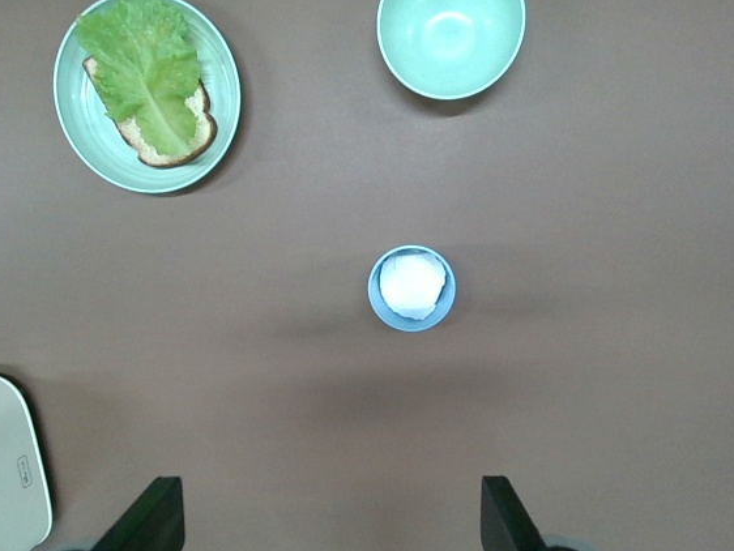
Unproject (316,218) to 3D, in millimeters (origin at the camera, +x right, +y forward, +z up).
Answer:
(-54, 550, 61)

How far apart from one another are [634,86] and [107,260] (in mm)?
590

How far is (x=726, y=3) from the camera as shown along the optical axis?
49.3cm

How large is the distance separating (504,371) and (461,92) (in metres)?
0.30

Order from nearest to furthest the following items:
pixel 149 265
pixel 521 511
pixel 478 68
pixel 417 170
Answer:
pixel 521 511
pixel 478 68
pixel 417 170
pixel 149 265

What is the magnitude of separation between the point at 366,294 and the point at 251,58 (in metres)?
0.28

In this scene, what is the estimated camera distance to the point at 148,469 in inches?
24.04

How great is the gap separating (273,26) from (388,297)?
30.0 cm

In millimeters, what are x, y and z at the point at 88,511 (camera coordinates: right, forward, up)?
(-355, 626, -300)

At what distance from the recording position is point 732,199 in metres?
0.52

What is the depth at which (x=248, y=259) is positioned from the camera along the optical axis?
56.3 cm

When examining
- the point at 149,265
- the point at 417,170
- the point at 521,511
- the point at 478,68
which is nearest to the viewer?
the point at 521,511

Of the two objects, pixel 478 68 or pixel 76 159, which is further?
pixel 76 159

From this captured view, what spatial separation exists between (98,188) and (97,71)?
122mm

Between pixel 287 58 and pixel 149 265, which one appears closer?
pixel 287 58

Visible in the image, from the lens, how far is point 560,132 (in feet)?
1.71

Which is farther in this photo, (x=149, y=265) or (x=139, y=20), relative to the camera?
(x=149, y=265)

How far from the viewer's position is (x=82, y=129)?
21.30 inches

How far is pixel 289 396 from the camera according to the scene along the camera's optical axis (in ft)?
1.91

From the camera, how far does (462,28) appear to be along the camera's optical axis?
50.6cm

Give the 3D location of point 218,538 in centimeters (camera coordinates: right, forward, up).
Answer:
(-18.6, 61.8, -33.1)

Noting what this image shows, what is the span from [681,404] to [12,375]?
782mm

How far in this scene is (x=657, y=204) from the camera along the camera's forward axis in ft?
1.72
